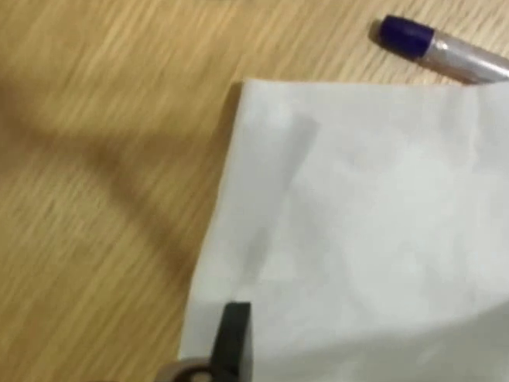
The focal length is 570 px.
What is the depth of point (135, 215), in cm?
17.5
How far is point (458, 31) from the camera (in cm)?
17.1
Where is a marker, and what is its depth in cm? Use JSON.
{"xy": [449, 56], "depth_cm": 16.7}
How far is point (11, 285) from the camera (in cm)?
17.6
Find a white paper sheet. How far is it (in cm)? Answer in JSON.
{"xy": [438, 209], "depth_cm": 17.8}
